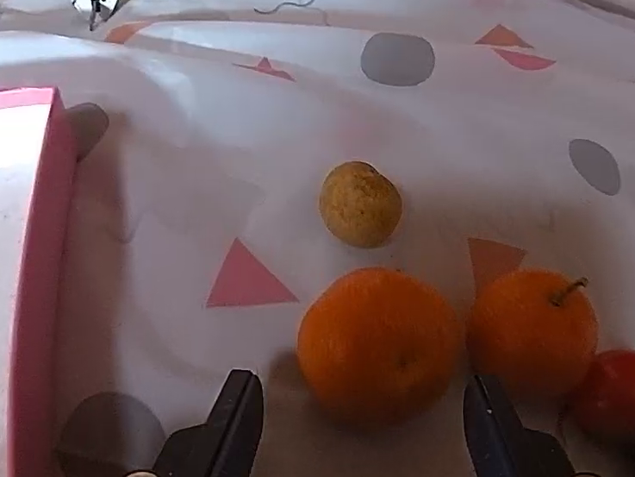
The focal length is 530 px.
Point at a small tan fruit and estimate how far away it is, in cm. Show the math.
Pixel: (359, 203)
Edges: (324, 180), (395, 231)
Span in the image = √((395 − 324)² + (231 − 180)²) = 87 px
Physical span ≈ 2.7 cm
Depth = focal length × physical span / span in the image = 530 × 2.7 / 87 = 16.4 cm
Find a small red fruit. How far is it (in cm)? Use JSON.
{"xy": [618, 391], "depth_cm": 13.8}
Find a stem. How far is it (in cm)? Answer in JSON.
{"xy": [570, 288], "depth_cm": 13.9}
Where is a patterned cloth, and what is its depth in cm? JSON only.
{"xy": [538, 126], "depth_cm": 22.2}
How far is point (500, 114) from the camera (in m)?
0.221
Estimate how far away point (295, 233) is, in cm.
17.0
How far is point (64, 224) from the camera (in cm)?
14.6
